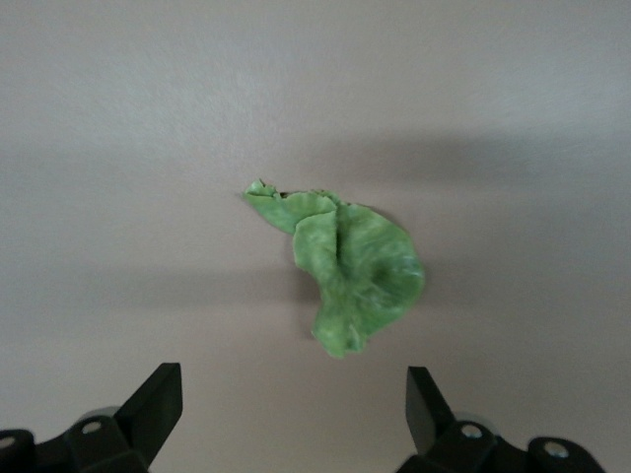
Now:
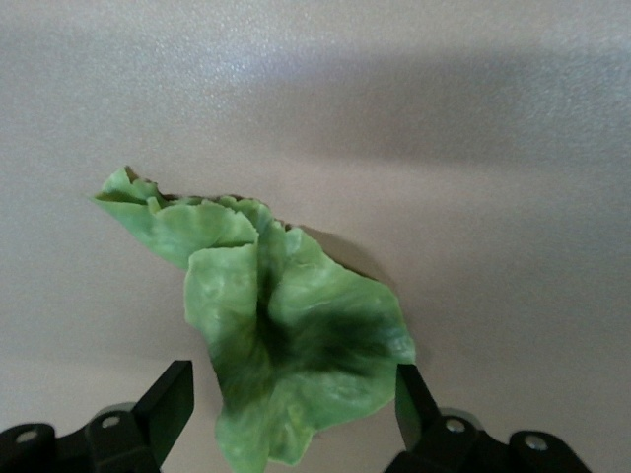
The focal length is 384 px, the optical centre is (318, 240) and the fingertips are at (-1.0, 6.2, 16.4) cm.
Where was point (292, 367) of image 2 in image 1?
[355, 287]
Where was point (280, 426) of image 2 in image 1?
[349, 327]
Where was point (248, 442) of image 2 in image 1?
[336, 328]
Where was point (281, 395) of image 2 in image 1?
[349, 307]
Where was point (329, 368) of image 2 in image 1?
[375, 288]
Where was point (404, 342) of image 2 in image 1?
[416, 267]
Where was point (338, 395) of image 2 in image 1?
[381, 305]
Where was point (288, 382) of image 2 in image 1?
[352, 299]
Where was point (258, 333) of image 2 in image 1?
[337, 263]
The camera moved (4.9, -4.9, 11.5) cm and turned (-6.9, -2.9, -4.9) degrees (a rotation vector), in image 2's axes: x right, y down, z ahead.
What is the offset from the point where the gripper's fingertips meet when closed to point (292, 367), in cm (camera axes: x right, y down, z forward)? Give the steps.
In image 1: (355, 287)
Lens distortion: small
Without the rotation = (355, 287) rotated by (6.9, 2.9, 4.9) degrees = (372, 245)
Shift in y = 245 - 367 = -122 px
Pixels from centre = 245 - 240 = 5 px
Depth = (focal length * move down - pixels from centre * move ahead) / shift = (384 * (-4.9) - 5 * 11.5) / (-122) = (-1881.6 - 57.5) / (-122) = -1939.1 / (-122) = 15.9 cm
Right of the camera = (x - centre x) * depth / focal length = (292 - 318) * 15.9 / 384 = -1.1 cm
Down from the camera = (y - centre y) * depth / focal length = (367 - 240) * 15.9 / 384 = 5.3 cm
From the fingertips = (right, down, depth) - fingertips = (-1.1, 5.3, 15.9) - (-1.0, 6.2, 16.4) = (-0.1, -0.9, -0.5) cm
Between the fingers? maybe
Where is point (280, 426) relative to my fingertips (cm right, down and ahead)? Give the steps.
In image 1: (349, 327)
Lens distortion: small
Without the rotation = (349, 327) rotated by (6.9, 2.9, 4.9) degrees = (362, 283)
Shift in y = 283 - 426 = -143 px
Pixels from centre = 283 - 240 = 43 px
Depth = (focal length * move down - pixels from centre * move ahead) / shift = (384 * (-4.9) - 43 * 11.5) / (-143) = (-1881.6 - 494.5) / (-143) = -2376.1 / (-143) = 16.6 cm
Right of the camera = (x - centre x) * depth / focal length = (280 - 318) * 16.6 / 384 = -1.6 cm
Down from the camera = (y - centre y) * depth / focal length = (426 - 240) * 16.6 / 384 = 8.0 cm
From the fingertips = (right, down, depth) - fingertips = (-1.6, 8.0, 16.6) - (-1.0, 6.2, 16.4) = (-0.6, 1.8, 0.2) cm
Between the fingers? no
